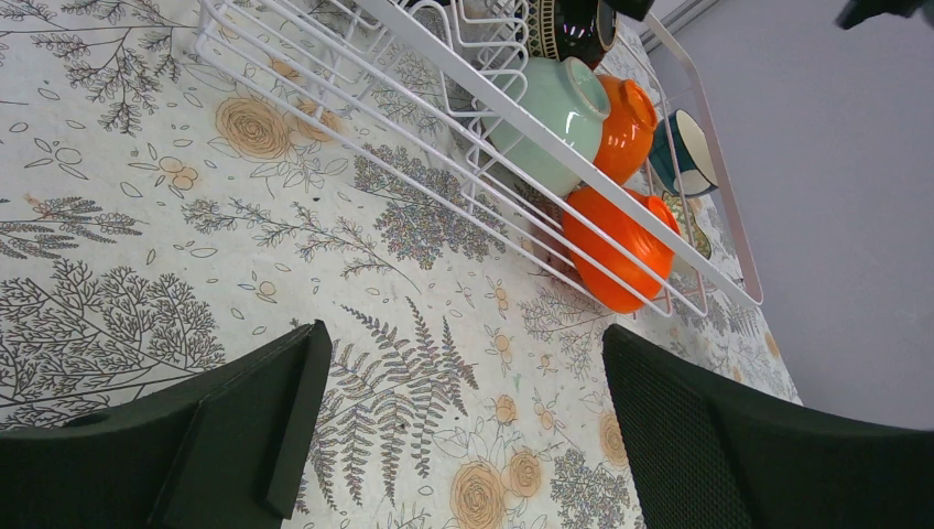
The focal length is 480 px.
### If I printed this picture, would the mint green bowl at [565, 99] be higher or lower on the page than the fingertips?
higher

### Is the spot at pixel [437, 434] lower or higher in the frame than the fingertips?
lower

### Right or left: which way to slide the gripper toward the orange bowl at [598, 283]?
right

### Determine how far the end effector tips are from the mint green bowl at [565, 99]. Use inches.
9.8 inches

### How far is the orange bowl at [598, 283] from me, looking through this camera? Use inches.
14.4 inches

